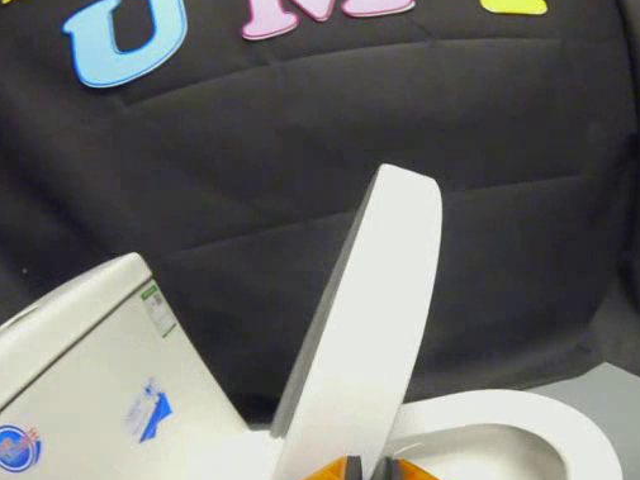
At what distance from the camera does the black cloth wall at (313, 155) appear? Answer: 30.9in
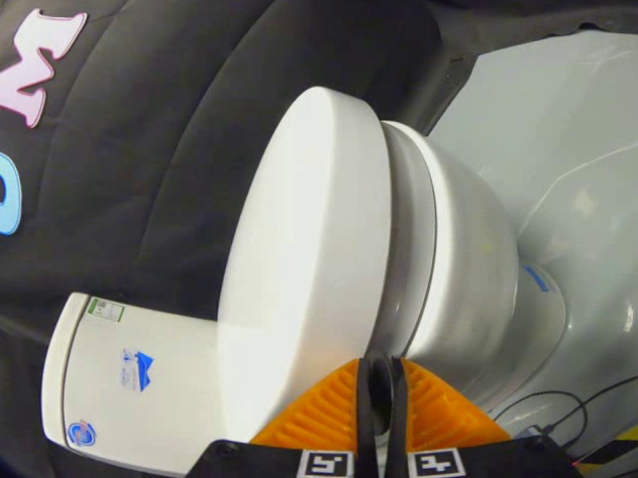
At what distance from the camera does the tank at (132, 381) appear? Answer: 14.6in
